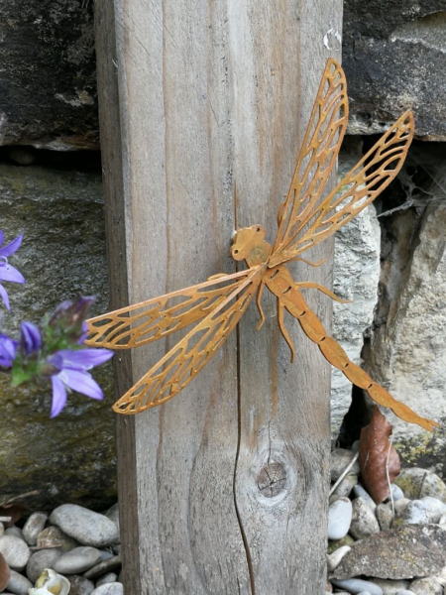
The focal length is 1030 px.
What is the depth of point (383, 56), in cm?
57.2
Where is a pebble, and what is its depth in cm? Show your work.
Location: (85, 526)
Edges: (53, 512), (118, 539)
Apparent size = √((118 - 53)² + (539 - 512)²) = 70 px
True size ≈ 4.0 cm
Depth = focal length · true size / apparent size = 1030 · 4.0 / 70 = 58.9 cm
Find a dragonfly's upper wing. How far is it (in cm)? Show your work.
Location: (315, 154)
Edges: (283, 249), (339, 64)
Apparent size = √((339 - 283)² + (249 - 64)²) = 193 px
True size ≈ 9.1 cm
Depth = focal length · true size / apparent size = 1030 · 9.1 / 193 = 48.6 cm
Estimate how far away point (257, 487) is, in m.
0.528
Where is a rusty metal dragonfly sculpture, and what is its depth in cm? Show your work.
Location: (267, 265)
Edges: (130, 414), (406, 113)
Apparent size = √((406 - 130)² + (414 - 113)²) = 408 px
True size ≈ 19.2 cm
Depth = focal length · true size / apparent size = 1030 · 19.2 / 408 = 48.5 cm
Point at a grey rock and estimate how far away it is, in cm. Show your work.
Location: (352, 286)
Edges: (337, 434), (361, 143)
Apparent size = √((361 - 337)² + (434 - 143)²) = 292 px
True size ≈ 17.5 cm
Depth = focal length · true size / apparent size = 1030 · 17.5 / 292 = 61.7 cm
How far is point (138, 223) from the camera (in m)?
0.479
